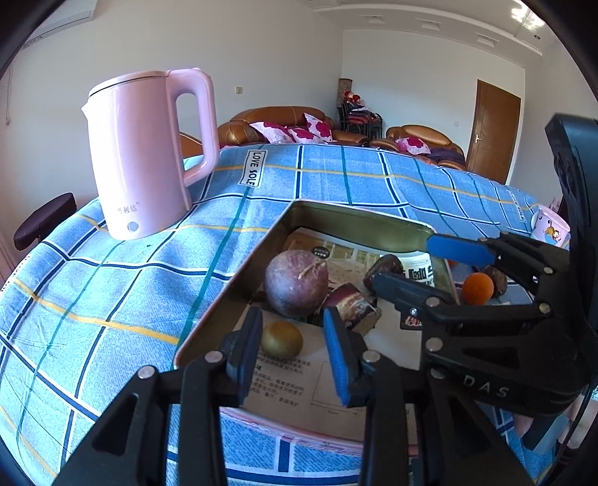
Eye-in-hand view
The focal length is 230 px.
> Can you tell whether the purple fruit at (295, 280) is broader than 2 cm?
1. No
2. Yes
2
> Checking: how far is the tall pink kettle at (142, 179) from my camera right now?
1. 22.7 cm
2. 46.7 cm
1
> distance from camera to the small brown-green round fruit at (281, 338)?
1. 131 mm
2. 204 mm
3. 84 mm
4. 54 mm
1
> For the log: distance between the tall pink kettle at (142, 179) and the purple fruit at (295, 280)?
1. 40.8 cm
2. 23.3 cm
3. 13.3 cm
2
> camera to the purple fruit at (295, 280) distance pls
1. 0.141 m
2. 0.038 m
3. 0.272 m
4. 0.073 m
1
